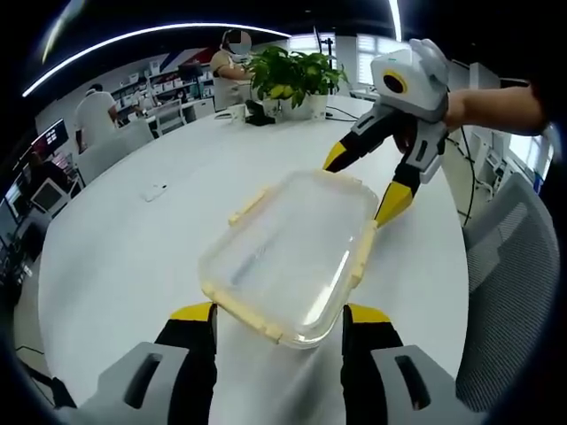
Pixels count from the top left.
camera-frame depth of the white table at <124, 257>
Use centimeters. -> 21.7
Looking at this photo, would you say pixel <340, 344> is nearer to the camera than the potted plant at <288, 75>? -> Yes.
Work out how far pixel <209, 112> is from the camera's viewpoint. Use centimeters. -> 273.9
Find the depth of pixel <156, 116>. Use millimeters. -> 2091
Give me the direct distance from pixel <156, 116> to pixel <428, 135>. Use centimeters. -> 321.4
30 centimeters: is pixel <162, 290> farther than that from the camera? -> No.
